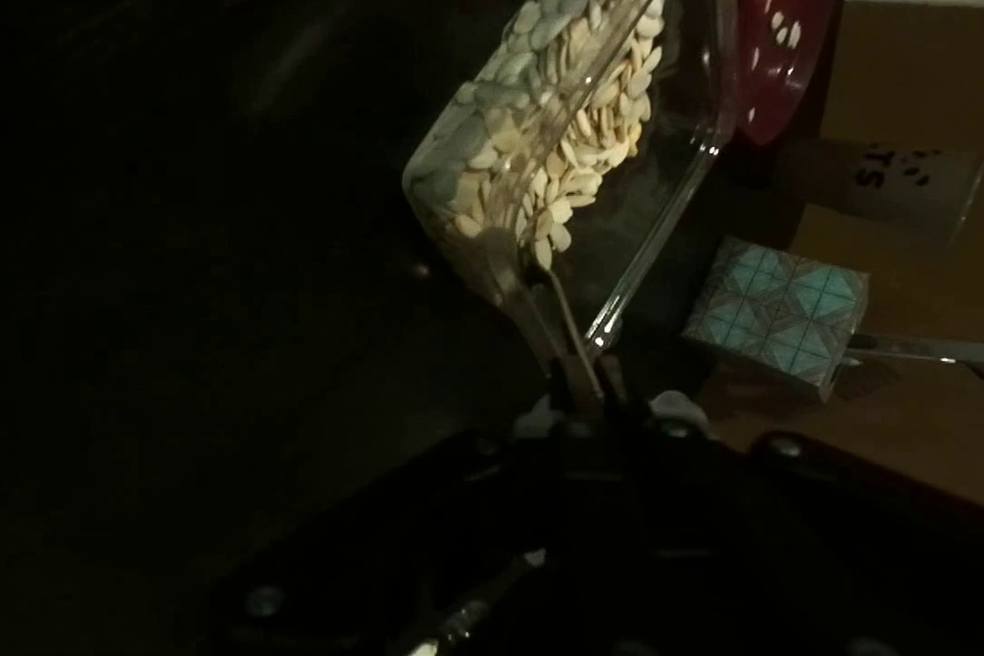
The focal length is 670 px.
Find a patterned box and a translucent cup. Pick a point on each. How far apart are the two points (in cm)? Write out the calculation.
Patterned box: pixel (773, 309), depth ≈ 60.4 cm
Translucent cup: pixel (923, 199), depth ≈ 61.1 cm
Gap across the image ≈ 17.2 cm
Depth gap = 61.1 − 60.4 = 0.7 cm
Straight-line distance = √(gap across the image² + depth gap²) = √(17.2² + 0.7²) = 17.2 cm
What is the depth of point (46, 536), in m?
0.211
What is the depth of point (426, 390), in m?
0.348
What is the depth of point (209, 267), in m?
0.222
